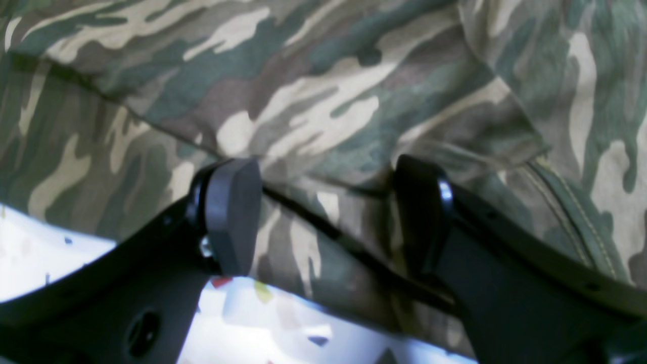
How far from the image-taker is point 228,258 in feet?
0.272

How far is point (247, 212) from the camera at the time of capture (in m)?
0.091

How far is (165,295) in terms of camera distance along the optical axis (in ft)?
0.225

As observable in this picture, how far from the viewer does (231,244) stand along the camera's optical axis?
8.0 cm

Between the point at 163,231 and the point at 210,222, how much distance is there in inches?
0.44

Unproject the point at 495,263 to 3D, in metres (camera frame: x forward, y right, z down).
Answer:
(0.064, 0.040, 0.019)

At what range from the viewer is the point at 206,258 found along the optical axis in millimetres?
84

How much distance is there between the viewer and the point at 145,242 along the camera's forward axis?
0.217ft

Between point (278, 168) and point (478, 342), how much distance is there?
3.85 inches

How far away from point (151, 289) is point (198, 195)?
2.6cm

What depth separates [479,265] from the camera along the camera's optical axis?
6.9cm

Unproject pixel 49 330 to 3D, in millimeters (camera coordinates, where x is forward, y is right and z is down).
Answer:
(43, -44, 24)

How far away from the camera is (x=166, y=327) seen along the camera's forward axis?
0.070m

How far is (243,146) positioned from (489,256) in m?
0.111

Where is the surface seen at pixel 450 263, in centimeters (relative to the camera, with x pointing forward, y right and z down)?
(8.0, 3.6, 2.3)

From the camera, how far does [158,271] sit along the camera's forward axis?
6.6cm
